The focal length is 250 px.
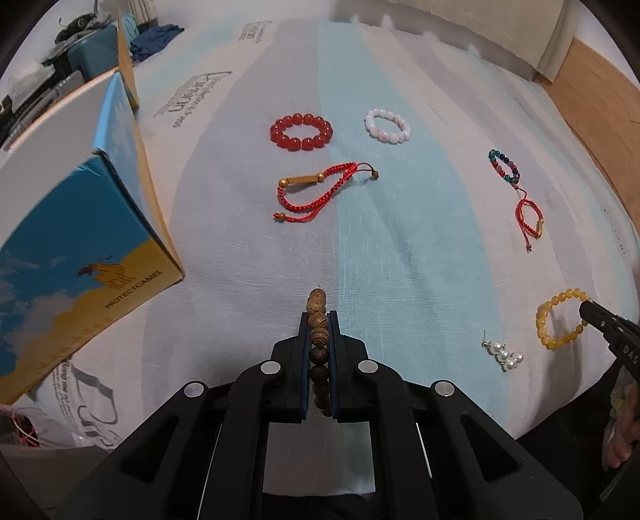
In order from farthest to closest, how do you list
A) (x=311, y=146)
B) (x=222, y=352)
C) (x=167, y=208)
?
(x=311, y=146) → (x=167, y=208) → (x=222, y=352)

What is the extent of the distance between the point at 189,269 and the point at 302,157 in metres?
0.152

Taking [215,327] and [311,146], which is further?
[311,146]

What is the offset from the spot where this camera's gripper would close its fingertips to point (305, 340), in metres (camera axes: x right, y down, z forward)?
(-0.005, -0.003, -0.033)

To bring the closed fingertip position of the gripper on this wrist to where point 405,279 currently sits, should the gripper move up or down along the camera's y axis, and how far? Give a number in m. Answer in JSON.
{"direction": "up", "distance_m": 0.022}

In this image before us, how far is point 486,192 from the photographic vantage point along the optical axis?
0.784ft

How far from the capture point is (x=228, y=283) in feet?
0.552

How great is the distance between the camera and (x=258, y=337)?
154 mm

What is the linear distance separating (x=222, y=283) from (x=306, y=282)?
0.061 meters

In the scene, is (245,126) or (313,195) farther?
(245,126)

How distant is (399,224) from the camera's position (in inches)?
8.02

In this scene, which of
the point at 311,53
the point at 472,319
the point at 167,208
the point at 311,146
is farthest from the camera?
the point at 311,53

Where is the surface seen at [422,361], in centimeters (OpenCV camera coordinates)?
(7.4, 7.0, 15.4)

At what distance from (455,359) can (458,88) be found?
0.669 meters

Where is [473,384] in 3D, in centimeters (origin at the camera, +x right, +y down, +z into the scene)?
(12.1, 9.4, 14.5)

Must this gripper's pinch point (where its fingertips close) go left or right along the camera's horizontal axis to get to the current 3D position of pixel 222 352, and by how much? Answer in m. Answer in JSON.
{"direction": "left", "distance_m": 0.063}

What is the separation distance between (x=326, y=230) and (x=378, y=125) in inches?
7.45

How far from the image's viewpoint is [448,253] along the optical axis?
195mm

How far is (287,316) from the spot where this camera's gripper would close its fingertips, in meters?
0.037

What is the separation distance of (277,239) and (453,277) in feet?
0.486

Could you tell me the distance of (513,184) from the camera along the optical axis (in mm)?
257

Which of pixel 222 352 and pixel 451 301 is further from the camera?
pixel 451 301

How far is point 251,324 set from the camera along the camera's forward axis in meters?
0.157

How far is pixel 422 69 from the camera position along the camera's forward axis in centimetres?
48.3

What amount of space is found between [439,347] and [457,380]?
1.23 inches

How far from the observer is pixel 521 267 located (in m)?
0.196

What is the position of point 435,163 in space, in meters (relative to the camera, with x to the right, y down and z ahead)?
(0.138, -0.116, 0.250)
